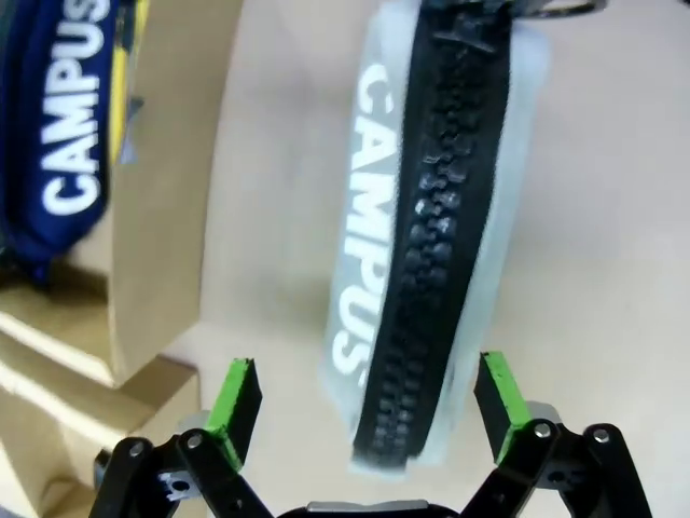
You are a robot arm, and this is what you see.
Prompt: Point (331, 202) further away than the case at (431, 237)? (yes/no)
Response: Yes

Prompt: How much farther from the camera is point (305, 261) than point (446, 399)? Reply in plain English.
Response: Roughly 8.8 centimetres.

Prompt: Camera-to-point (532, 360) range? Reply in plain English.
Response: I'd estimate 21.7 centimetres.

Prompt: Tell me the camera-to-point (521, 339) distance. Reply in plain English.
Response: Maybe 21.5 centimetres.

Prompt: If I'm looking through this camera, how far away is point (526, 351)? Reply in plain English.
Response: The camera is 21.6 centimetres from point (526, 351).

